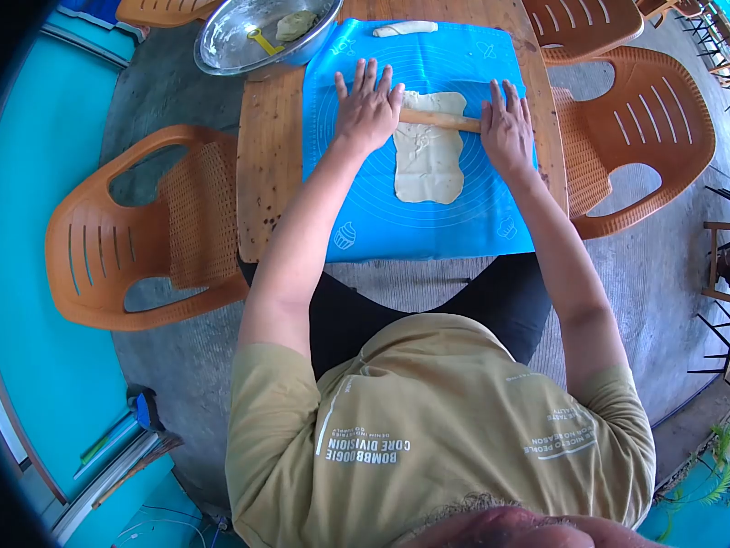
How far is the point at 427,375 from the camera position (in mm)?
312

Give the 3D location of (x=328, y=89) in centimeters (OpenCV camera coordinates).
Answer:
(-7.0, -31.0, 39.7)

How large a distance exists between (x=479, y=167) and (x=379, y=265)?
0.683m

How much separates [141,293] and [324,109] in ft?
4.446

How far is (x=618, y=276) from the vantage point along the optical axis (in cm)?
95.9

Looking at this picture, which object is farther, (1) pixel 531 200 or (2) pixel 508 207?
(2) pixel 508 207

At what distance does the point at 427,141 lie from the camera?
40.4cm

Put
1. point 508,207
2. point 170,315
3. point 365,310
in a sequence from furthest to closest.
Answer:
point 170,315, point 365,310, point 508,207

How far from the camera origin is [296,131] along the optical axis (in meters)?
0.420

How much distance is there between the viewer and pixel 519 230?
16.47 inches

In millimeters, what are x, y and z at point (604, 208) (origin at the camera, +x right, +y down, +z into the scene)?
(1118, -315, 938)

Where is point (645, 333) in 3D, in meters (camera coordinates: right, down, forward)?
(1.610, 0.360, 0.975)

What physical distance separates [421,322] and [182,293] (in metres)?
1.199

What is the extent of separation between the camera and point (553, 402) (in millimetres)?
206

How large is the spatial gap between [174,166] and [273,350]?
852 millimetres

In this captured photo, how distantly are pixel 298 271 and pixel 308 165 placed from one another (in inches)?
7.78

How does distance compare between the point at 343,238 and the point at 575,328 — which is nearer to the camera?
the point at 575,328

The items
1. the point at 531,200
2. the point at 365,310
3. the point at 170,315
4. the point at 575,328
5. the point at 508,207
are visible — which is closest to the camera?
the point at 575,328

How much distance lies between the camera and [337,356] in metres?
0.586

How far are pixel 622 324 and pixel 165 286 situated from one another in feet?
7.765

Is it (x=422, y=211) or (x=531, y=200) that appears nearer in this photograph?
(x=531, y=200)

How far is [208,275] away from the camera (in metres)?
0.797

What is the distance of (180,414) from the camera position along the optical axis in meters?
1.432
